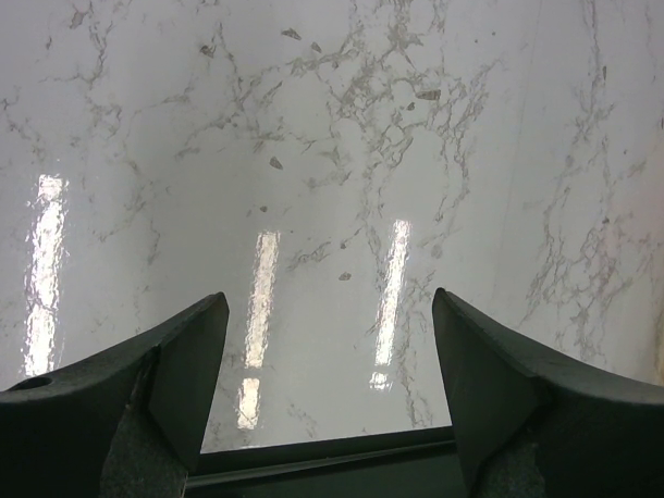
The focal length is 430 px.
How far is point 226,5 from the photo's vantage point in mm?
279

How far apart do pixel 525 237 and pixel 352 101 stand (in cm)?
23.1

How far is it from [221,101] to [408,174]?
0.161m

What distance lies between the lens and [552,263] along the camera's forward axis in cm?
45.3

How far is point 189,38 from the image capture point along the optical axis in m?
0.272

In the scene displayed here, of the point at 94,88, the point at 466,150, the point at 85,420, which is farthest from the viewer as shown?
the point at 466,150

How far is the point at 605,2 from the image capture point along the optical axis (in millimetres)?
440

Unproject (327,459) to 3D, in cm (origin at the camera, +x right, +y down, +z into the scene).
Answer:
(-0.4, 17.8, 35.9)

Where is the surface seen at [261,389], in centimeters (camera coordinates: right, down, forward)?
(-5.3, 10.7, 32.4)

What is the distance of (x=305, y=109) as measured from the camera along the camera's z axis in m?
0.311

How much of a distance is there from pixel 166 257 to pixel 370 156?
6.75 inches

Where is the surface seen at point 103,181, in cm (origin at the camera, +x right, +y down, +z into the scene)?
(-14.0, -4.2, 26.0)

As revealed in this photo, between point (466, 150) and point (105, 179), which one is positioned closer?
point (105, 179)

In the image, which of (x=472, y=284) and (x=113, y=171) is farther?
(x=472, y=284)

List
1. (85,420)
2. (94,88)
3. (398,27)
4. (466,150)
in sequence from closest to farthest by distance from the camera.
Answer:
1. (85,420)
2. (94,88)
3. (398,27)
4. (466,150)

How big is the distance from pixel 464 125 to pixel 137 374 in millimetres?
360

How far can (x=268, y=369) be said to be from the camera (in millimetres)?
324

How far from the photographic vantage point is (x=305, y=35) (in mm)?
304

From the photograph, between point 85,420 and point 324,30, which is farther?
point 324,30

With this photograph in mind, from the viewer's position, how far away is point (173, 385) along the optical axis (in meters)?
0.099

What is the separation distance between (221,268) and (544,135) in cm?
34.1

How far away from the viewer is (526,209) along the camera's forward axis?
425 mm

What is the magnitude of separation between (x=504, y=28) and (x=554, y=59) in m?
0.073
